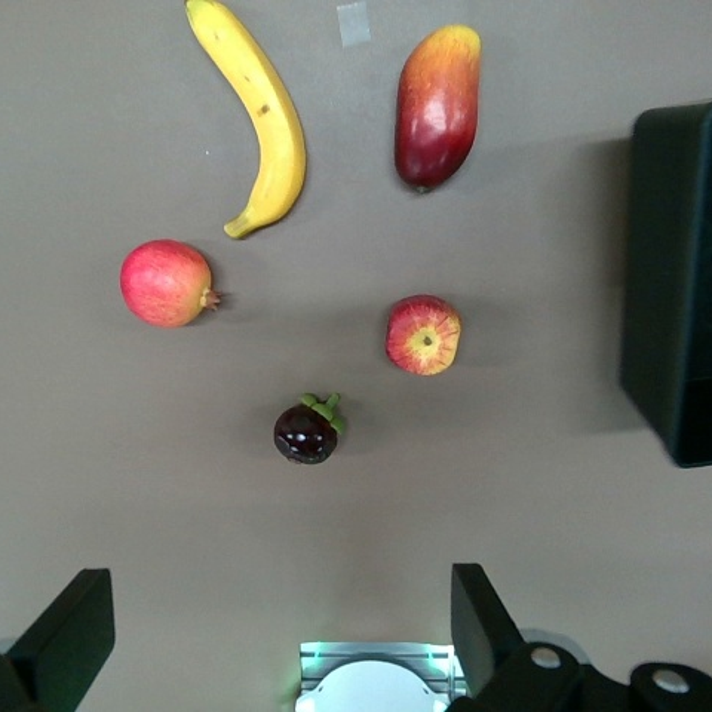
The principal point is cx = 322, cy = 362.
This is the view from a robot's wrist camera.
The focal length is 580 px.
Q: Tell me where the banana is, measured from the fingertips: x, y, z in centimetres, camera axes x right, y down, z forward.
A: [-6.9, -32.0, 27.9]
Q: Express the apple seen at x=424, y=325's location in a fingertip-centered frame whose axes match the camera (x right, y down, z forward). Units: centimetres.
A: [9.7, -9.3, 31.9]
